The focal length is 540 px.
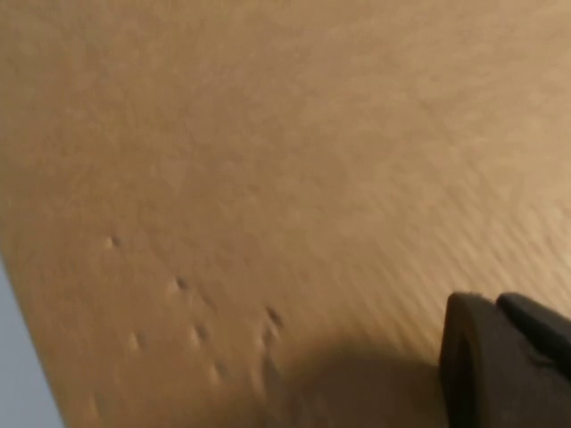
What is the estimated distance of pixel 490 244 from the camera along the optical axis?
5.26 inches

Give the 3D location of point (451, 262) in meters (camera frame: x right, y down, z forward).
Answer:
(0.039, 0.010, 0.129)

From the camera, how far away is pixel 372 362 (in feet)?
0.38

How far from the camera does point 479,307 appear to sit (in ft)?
0.35

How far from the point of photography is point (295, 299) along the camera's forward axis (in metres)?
0.12

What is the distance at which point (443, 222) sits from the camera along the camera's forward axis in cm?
13.4

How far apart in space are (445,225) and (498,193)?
0.064 ft

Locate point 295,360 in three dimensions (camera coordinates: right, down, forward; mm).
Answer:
(2, 29, 112)

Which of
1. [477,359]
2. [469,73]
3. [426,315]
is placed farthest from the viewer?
[469,73]

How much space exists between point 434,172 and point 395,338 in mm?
47

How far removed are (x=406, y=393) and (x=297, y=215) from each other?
46mm

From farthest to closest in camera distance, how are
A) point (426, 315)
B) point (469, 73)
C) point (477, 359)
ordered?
point (469, 73), point (426, 315), point (477, 359)

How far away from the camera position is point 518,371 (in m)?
0.09

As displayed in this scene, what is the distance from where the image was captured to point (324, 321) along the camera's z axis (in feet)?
0.38

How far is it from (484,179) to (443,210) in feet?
0.05

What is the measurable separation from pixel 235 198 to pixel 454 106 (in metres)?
0.07

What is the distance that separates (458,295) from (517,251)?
1.10 inches

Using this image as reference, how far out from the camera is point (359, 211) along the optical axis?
0.13m

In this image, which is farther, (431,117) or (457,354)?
(431,117)

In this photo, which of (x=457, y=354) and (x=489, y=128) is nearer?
(x=457, y=354)

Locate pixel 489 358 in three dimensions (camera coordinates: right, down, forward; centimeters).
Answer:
(3.3, 2.3, 8.9)

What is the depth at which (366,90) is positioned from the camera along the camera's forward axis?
0.15 meters

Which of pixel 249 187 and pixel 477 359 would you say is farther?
pixel 249 187
